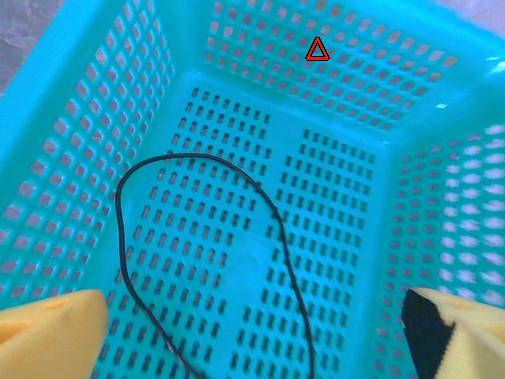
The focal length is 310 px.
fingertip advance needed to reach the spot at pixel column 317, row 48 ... 17.6 cm.
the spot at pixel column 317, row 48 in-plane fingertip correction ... 4.5 cm right; 6.7 cm up.
